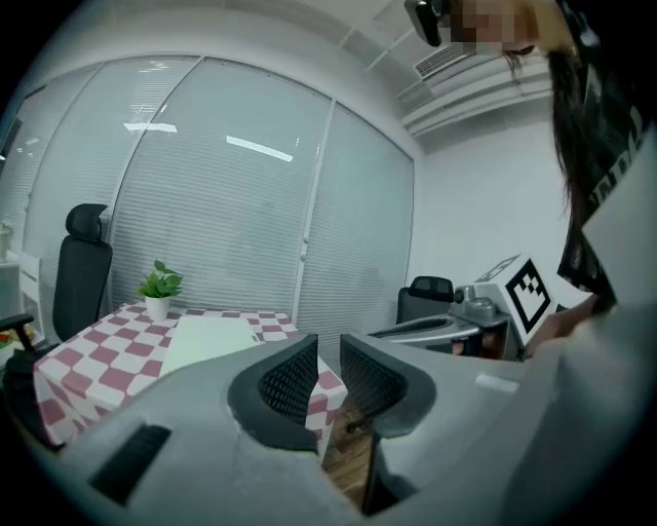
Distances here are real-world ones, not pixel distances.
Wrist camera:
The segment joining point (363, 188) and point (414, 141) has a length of 129 cm.
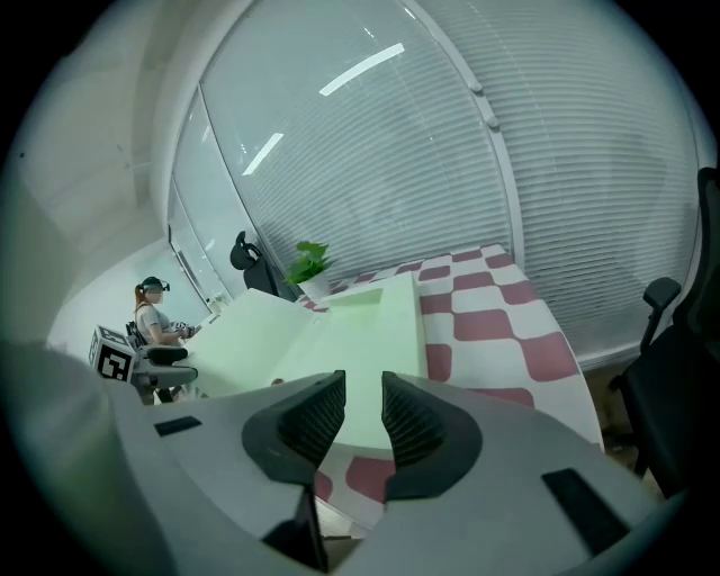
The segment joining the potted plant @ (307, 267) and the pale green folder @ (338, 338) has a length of 30 cm.
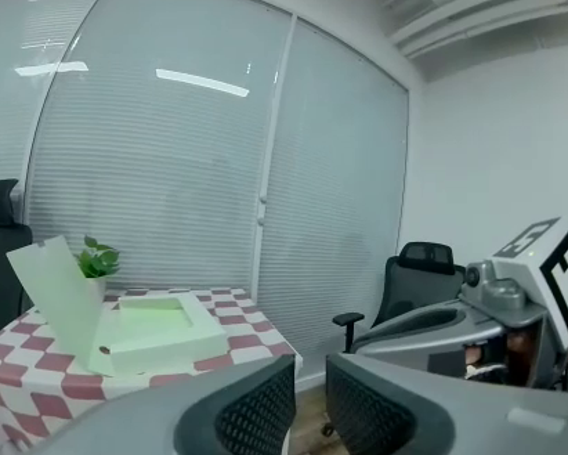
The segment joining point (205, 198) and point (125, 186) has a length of 35 cm.
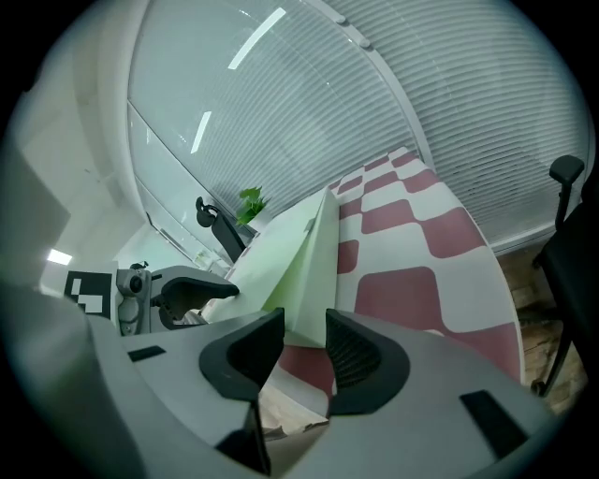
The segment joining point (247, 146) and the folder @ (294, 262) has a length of 65 cm.
